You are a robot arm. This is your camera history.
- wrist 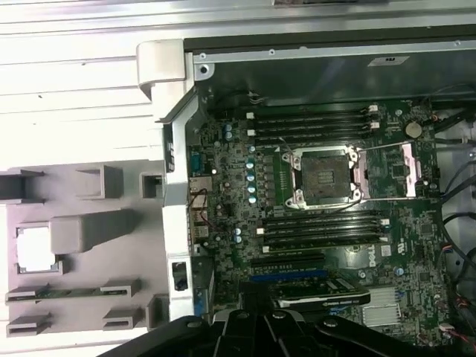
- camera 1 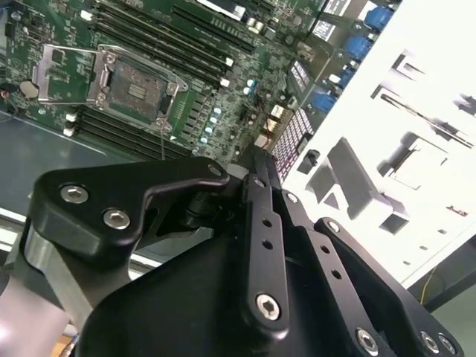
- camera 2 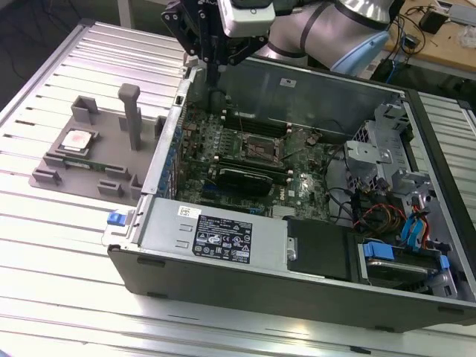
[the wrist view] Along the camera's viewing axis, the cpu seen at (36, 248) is 348 mm out.
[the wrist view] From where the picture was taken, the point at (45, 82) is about 378 mm away.
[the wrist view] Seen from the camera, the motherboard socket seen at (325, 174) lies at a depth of 360 mm.
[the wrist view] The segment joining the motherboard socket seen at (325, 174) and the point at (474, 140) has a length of 209 mm.
